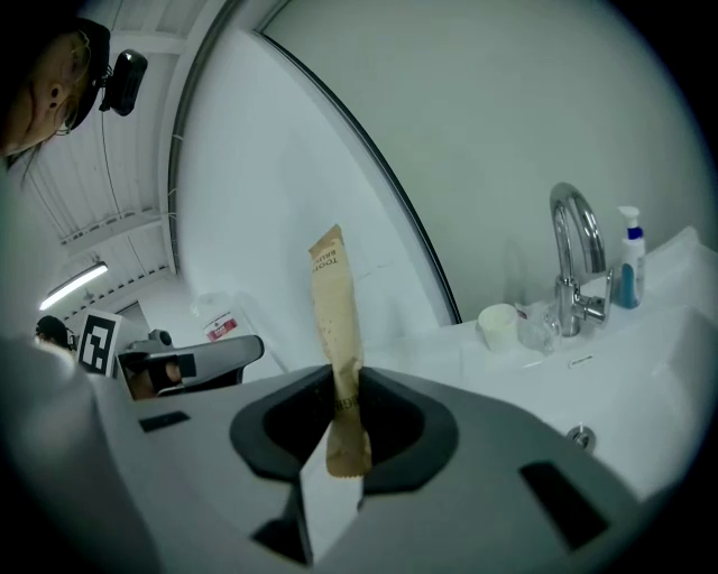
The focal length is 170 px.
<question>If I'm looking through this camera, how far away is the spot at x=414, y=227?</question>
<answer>43.3 centimeters</answer>
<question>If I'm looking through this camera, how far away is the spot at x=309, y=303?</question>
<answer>57.5 centimeters</answer>
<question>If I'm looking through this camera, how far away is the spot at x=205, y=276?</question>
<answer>122.5 centimeters</answer>
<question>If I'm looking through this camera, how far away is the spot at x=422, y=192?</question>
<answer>38.3 centimeters</answer>
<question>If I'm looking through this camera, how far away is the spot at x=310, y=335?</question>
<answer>65.6 centimeters</answer>
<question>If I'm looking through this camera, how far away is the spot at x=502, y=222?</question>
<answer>31.3 centimeters</answer>
